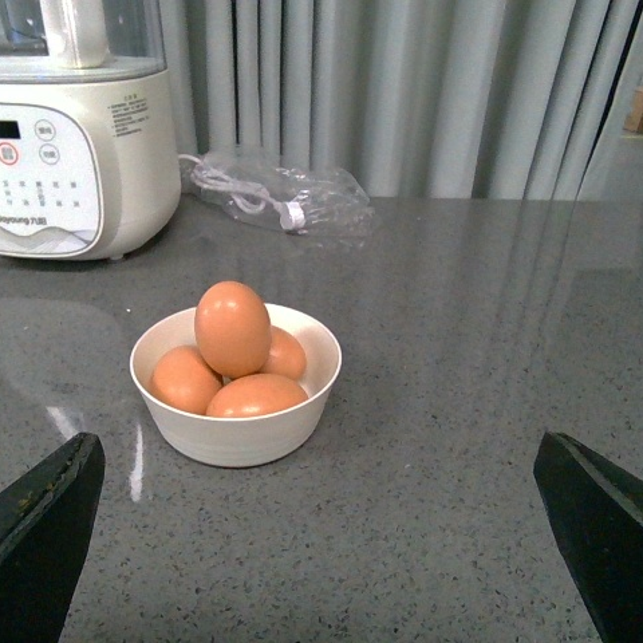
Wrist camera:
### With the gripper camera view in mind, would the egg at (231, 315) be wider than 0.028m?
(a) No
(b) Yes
b

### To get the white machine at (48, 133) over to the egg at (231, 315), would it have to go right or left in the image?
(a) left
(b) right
b

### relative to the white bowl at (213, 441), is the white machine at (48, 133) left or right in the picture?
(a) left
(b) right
a

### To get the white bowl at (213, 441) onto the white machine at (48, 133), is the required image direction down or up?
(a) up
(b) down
a

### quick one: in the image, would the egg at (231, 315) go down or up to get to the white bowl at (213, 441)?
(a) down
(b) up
a

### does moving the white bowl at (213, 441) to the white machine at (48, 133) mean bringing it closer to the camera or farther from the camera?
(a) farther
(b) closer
a

